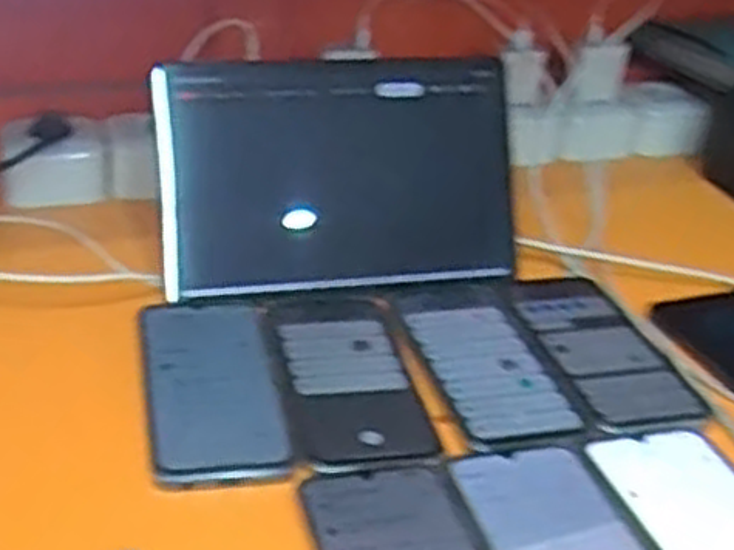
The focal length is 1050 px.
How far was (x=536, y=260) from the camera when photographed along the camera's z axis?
783mm

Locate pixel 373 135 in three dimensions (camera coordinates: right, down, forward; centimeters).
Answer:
(0.4, -9.8, 73.7)

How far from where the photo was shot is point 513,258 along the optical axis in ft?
2.523

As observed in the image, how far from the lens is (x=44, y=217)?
2.619 ft

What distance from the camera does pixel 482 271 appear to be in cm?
76.2

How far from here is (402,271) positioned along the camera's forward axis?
754 mm

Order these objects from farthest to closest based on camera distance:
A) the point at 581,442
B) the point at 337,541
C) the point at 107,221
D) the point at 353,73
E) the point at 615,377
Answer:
the point at 107,221 > the point at 353,73 > the point at 615,377 > the point at 581,442 > the point at 337,541

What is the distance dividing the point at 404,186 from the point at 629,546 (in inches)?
12.34

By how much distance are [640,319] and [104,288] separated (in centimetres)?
36.7

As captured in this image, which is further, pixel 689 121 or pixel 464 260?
pixel 689 121

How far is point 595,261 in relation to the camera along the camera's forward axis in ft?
2.610

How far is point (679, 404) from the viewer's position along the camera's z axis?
645mm

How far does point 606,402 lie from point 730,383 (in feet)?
0.304

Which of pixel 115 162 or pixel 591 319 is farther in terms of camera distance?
pixel 115 162

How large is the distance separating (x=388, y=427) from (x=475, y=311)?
0.147 metres

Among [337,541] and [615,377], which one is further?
[615,377]

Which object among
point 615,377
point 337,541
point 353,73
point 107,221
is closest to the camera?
point 337,541

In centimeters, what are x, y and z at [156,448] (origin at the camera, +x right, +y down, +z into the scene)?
(-11.3, 9.4, 55.9)

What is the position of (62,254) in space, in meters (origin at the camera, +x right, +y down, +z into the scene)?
(-0.227, -0.016, 0.774)

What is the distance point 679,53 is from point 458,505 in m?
0.634

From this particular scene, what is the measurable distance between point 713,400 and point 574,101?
1.321 ft

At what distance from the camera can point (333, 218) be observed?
29.06 inches

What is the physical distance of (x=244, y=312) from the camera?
2.272ft
